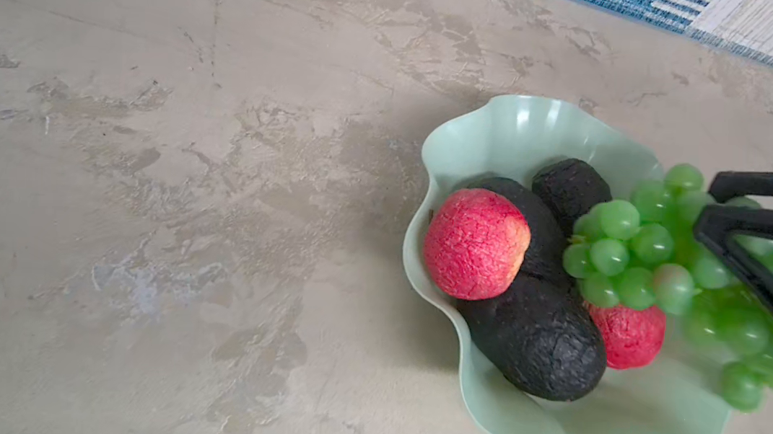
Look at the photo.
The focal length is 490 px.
Relative position in the image: is the red apple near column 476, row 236 right or left of the mint-green fruit bowl near column 659, row 404?
Answer: Left
Is the red apple too big across to fit between gripper fingers set to 10 cm?
Answer: No
In the picture, would the mint-green fruit bowl near column 659, row 404 be moved right or left to get to the dark bumpy avocado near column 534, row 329?
Answer: Left
